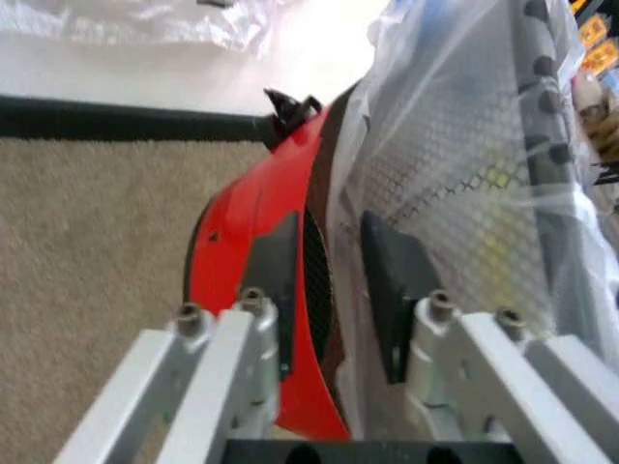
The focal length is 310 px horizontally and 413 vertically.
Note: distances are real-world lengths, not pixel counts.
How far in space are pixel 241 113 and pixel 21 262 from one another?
33.5 cm

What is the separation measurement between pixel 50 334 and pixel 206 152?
0.960 feet

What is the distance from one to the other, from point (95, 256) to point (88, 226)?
32 mm

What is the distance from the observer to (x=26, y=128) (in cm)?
38.4

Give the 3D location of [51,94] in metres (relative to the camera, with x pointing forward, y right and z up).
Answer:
(0.373, -0.308, 0.124)

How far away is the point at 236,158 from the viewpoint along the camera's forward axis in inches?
22.46

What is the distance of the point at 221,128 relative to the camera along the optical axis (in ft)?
1.766

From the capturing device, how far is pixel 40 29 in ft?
0.794

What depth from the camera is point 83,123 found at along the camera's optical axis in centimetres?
41.3

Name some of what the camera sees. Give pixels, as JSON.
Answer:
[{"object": "bag", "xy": [464, 144]}]

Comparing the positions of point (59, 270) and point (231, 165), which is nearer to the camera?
point (59, 270)

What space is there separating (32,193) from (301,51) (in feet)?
1.276

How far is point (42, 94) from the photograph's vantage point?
36.8 cm

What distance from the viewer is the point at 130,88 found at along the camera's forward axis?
41.0cm

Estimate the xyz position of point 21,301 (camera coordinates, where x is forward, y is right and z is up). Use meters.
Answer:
(0.341, -0.314, -0.056)

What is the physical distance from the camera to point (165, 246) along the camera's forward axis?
44.8cm
